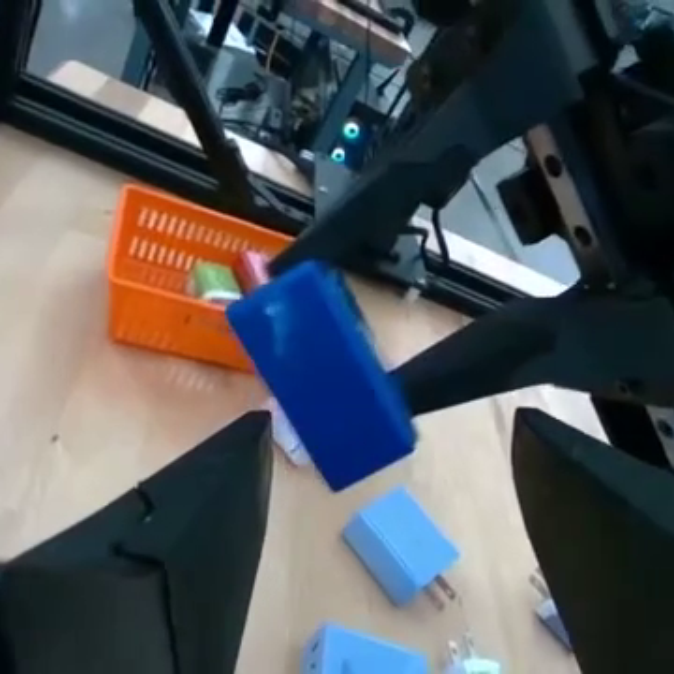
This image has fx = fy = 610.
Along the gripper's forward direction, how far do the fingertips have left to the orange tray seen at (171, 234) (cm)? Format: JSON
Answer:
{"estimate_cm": 35.5}
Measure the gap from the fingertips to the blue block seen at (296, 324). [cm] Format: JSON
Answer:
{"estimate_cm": 3.0}
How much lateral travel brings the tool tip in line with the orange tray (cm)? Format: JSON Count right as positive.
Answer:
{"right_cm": -13.9}
